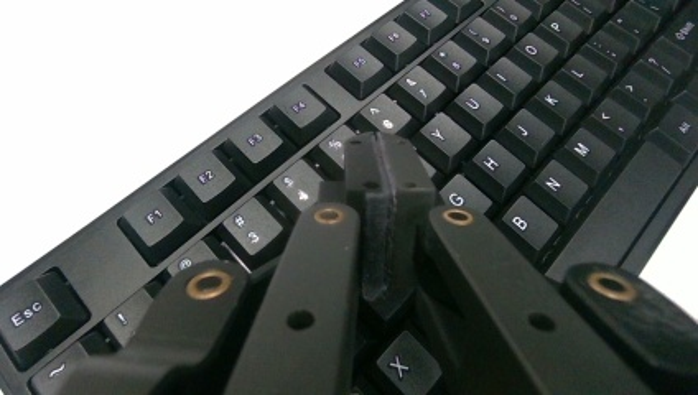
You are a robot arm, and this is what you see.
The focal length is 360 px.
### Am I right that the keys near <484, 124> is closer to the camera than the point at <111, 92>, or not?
yes

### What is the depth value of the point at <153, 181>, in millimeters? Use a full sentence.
The point at <153, 181> has a depth from the camera of 110 mm.

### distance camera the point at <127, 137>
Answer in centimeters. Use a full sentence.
From the viewpoint of this photo, the point at <127, 137> is 14 cm away.

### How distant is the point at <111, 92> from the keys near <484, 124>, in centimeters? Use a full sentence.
The distance from the keys near <484, 124> to the point at <111, 92> is 15 cm.

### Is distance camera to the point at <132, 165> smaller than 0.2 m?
yes

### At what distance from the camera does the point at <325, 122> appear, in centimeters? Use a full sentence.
The point at <325, 122> appears at a camera distance of 12 cm.

